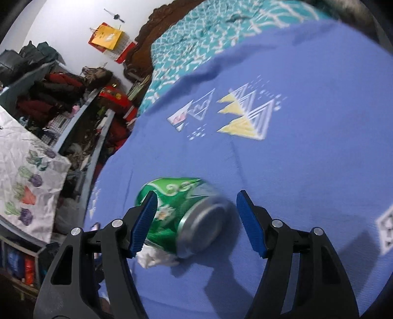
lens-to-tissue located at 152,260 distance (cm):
13.2
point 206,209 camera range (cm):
12.1
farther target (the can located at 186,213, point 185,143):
point 185,143
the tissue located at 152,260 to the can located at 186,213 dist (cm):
8.0
